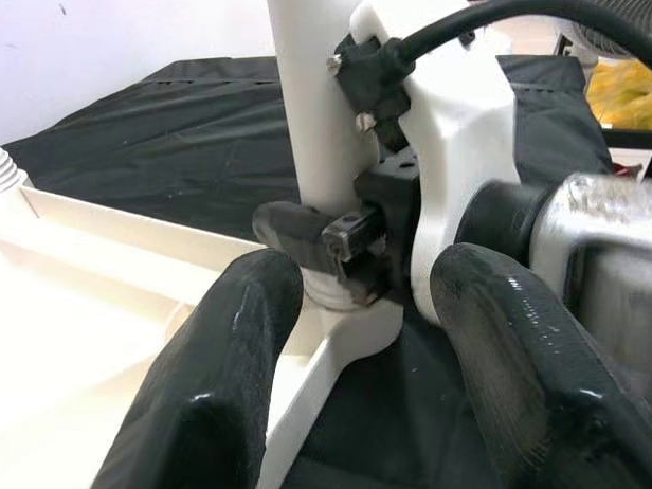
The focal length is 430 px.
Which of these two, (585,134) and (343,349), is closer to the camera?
(343,349)

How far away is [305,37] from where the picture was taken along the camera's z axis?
0.442 feet

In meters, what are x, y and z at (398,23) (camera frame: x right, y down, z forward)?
(0.020, -0.061, 0.118)

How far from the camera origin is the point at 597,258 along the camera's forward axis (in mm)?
108

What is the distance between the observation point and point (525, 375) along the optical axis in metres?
0.060

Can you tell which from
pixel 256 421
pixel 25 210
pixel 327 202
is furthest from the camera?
pixel 25 210

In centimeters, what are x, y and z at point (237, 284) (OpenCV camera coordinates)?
(-1.6, 0.7, 7.7)

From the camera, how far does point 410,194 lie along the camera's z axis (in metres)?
0.139

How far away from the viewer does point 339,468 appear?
20.1 centimetres

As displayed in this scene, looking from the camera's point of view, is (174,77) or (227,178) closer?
(227,178)

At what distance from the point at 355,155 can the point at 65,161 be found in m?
0.528

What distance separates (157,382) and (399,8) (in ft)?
0.373

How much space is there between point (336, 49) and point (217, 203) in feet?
0.967

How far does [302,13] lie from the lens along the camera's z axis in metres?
0.131

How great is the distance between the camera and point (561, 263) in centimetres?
11.4

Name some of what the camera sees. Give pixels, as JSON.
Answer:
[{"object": "leg", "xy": [315, 96]}]

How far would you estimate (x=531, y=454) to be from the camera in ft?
0.199

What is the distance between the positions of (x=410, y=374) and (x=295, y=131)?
144 millimetres
